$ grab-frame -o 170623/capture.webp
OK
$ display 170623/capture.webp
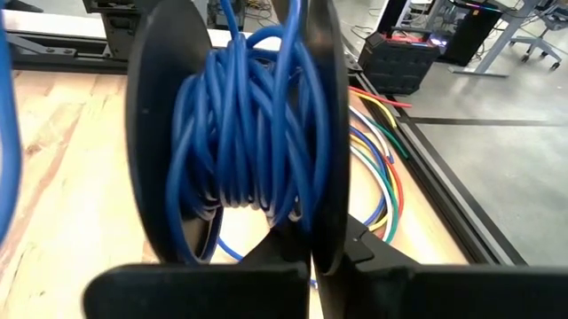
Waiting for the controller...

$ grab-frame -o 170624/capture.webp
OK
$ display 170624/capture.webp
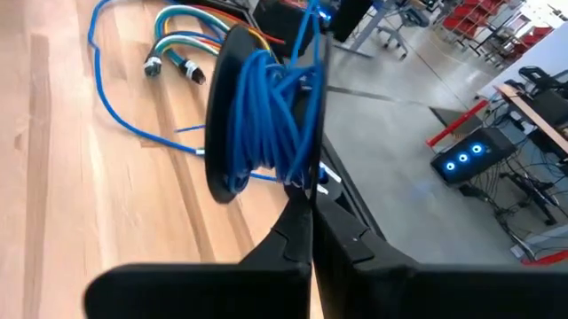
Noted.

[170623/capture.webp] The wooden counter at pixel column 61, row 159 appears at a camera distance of 29.3 centimeters.
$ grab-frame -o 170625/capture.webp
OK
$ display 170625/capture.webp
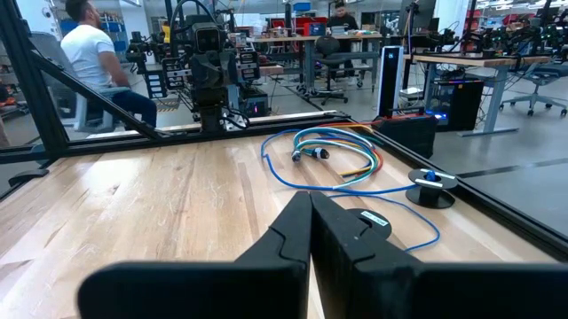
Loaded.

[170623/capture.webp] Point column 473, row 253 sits 29.2 centimeters from the camera.
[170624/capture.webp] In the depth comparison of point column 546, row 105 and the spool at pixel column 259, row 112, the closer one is the spool at pixel column 259, row 112.
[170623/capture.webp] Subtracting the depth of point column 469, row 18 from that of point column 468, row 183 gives -91.3 centimeters.
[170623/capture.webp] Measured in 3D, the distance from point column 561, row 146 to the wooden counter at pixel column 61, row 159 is 289.3 centimeters.
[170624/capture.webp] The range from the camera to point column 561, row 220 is 295.9 centimeters.
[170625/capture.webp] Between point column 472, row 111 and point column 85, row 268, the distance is 356.5 centimeters.
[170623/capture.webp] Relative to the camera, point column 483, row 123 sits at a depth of 212.1 centimeters.
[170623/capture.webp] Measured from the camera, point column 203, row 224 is 9.6 centimeters away.
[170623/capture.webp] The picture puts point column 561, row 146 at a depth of 208.2 centimeters.
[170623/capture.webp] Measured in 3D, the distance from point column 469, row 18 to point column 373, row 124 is 287.7 centimeters.
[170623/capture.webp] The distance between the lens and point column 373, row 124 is 42.7 centimeters.
